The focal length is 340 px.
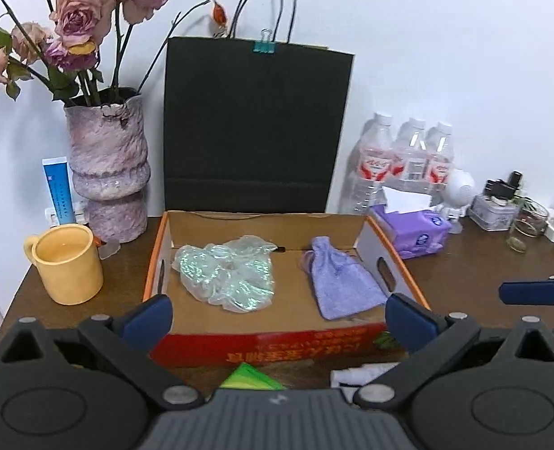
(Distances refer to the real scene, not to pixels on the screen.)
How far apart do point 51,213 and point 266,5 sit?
526 millimetres

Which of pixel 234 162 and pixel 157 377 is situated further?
pixel 234 162

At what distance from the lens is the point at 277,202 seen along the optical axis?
51.9cm

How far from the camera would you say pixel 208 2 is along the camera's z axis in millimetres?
421

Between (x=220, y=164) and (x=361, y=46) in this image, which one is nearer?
(x=220, y=164)

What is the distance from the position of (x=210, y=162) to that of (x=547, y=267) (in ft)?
2.506

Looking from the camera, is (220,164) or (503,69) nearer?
(220,164)

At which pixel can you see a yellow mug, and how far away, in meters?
(67, 265), 0.370 meters

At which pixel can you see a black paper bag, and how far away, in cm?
[254,124], 45.0 cm

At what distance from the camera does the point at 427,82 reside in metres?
0.565

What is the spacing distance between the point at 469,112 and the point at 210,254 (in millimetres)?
602

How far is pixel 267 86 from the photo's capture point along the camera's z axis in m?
0.424

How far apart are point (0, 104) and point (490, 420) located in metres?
0.747

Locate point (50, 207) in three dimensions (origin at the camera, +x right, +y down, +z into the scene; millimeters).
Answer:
(-472, -34, 582)

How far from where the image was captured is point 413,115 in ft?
1.975

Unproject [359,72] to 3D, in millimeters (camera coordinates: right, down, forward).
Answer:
(147, -271, 542)

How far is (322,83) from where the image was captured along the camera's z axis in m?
0.429

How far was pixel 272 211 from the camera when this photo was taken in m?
0.527

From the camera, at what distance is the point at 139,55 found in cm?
46.8
